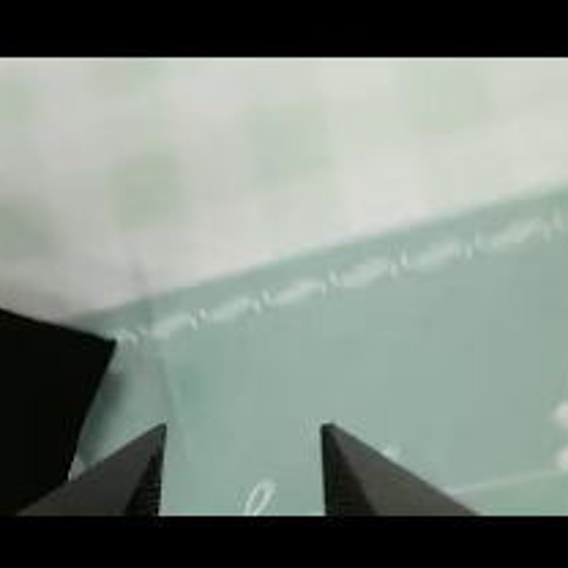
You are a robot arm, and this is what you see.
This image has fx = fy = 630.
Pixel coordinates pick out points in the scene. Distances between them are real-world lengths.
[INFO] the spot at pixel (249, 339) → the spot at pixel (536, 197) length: 16 centimetres
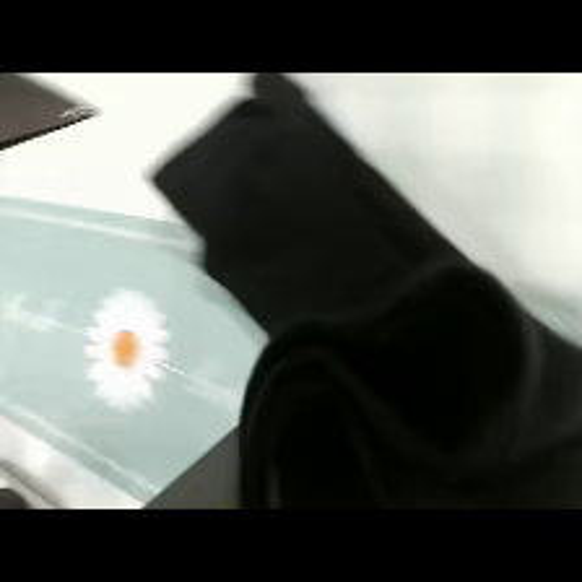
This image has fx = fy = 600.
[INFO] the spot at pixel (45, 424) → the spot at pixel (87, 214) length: 24 centimetres
